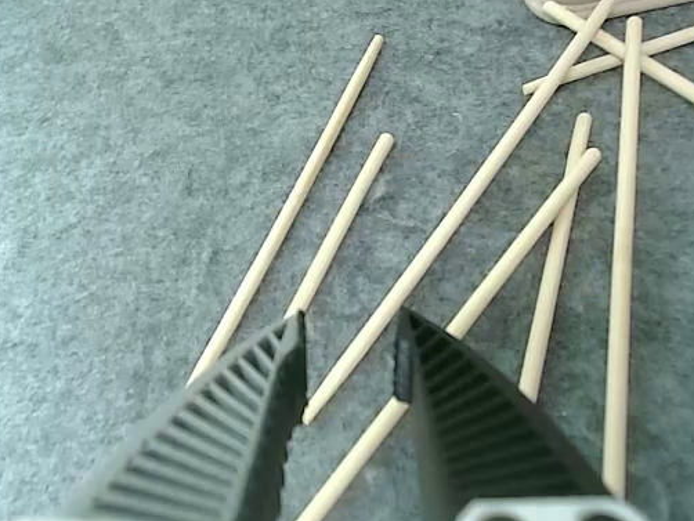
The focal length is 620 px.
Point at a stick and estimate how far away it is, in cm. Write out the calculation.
Location: (495, 159)
Endpoints: (304, 422), (613, 0)
Size in pixels = sqrt((613 - 304)^2 + (422 - 0)^2) = 523 px
Physical size: about 19.5 cm
Distance = focal length * physical size / size in pixels = 620 * 19.5 / 523 = 23.1 cm
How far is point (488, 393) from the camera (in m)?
0.102
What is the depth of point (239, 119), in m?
0.260
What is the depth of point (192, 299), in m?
0.224
